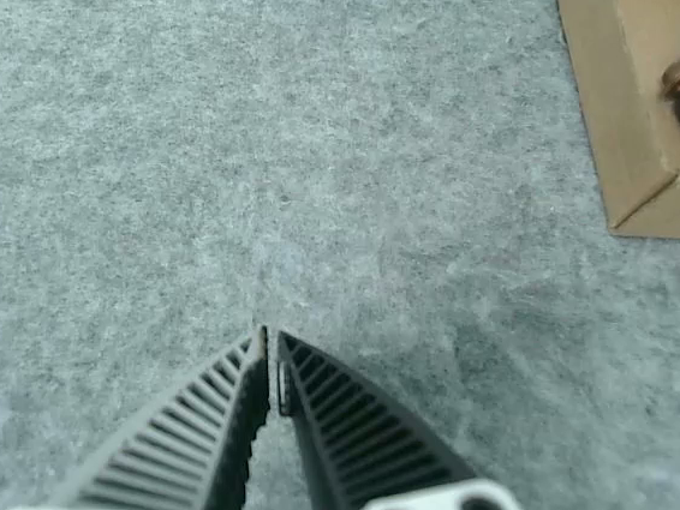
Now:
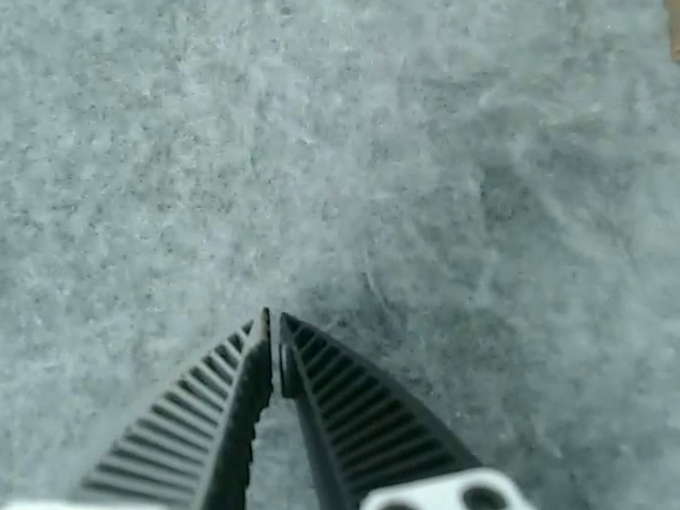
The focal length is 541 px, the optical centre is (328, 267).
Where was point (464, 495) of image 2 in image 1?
on the gripper
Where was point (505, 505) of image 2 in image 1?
on the gripper
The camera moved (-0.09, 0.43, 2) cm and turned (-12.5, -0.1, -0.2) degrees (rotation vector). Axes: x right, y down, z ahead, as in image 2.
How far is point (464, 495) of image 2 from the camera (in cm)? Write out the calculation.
In image 1: it moves with the camera, so can't triangulate
Estimated depth ~ 7.5 cm
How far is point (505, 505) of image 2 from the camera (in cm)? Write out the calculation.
In image 1: it moves with the camera, so can't triangulate
Estimated depth ~ 7.3 cm
